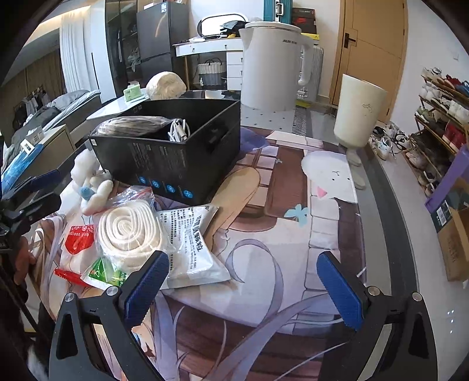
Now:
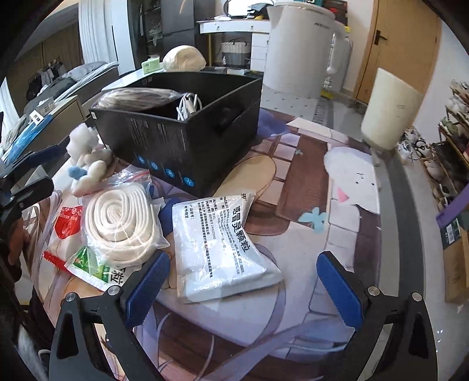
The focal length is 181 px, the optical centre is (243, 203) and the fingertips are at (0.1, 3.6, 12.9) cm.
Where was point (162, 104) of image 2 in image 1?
[155, 129]
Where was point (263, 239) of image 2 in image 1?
[256, 234]
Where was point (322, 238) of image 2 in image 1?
[307, 228]
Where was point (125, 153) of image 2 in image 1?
[125, 175]
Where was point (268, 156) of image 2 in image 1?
[252, 167]
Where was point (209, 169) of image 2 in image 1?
[204, 182]
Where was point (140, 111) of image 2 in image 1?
[138, 137]
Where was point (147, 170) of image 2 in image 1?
[150, 187]
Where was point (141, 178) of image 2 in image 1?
[145, 195]
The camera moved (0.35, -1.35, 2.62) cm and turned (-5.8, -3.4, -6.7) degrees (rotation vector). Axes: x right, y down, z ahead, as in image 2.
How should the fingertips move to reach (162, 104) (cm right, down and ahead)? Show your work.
Match in image 1: (155, 129)
Lens distortion: too large to triangulate
Depth by eye ≈ 17.4 cm
Right of the camera ≈ -9.6 cm
Down from the camera ≈ -11.7 cm
From the fingertips = (right, down, depth) − fingertips = (-9.6, -11.7, 17.4) − (0.1, 3.6, 12.9) = (-9.7, -15.3, 4.5) cm
Between the fingers? no
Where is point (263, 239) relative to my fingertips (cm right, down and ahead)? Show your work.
Match in image 1: (256, 234)
Lens distortion: small
With the camera's turn undone = (256, 234) rotated by (5.8, 3.4, 6.7) degrees = (264, 217)
Parallax in y = 217 − 239 = -22 px
Pixels from centre = 217 − 203 = 14 px
Depth = (focal length × move down − pixels from centre × move ahead) ÷ parallax = (181 × (-1.35) − 14 × 2.62) ÷ (-22) = (-244.35 − 36.68) ÷ (-22) = -281.03 ÷ (-22) = 12.8 cm
Right of the camera = (x − centre x) × depth ÷ focal length = (263 − 243) × 12.8 ÷ 181 = 1.4 cm
Down from the camera = (y − centre y) × depth ÷ focal length = (239 − 203) × 12.8 ÷ 181 = 2.5 cm
From the fingertips = (right, down, depth) − fingertips = (1.4, 2.5, 12.8) − (0.1, 3.6, 12.9) = (1.3, -1.1, -0.1) cm
Between the fingers? maybe
